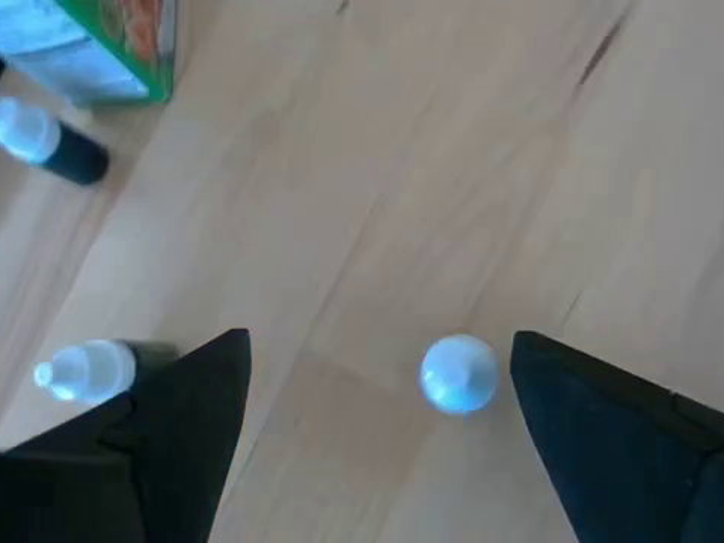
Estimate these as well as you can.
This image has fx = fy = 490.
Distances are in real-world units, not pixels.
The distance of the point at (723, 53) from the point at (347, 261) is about 12.6 cm.
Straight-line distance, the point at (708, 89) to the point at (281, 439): 16.5 cm.
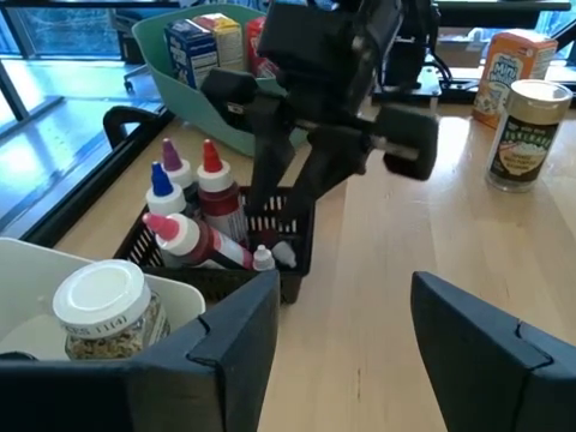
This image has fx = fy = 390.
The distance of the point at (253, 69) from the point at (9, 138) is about 258.5 cm.
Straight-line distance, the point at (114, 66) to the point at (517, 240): 382.6 cm.
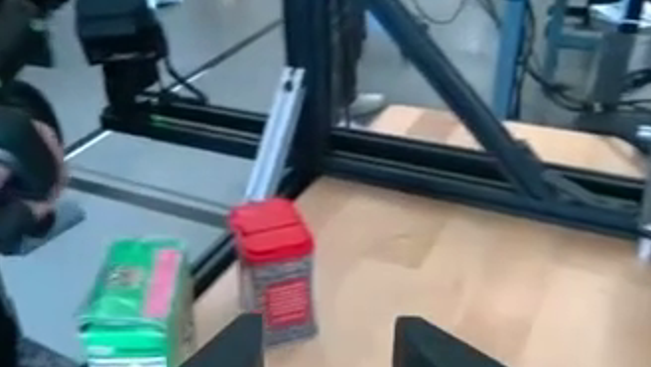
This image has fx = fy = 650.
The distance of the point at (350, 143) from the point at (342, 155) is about 2.2 cm.
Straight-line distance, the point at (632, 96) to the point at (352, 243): 216.7 cm.
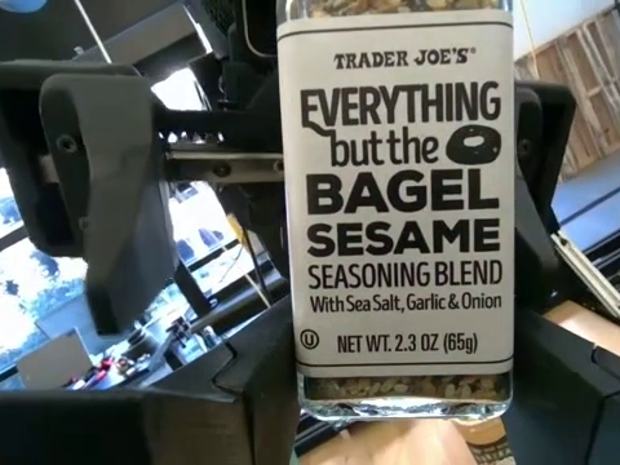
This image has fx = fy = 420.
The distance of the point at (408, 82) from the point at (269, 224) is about 10.4 cm.
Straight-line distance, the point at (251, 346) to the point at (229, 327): 109.1 cm.
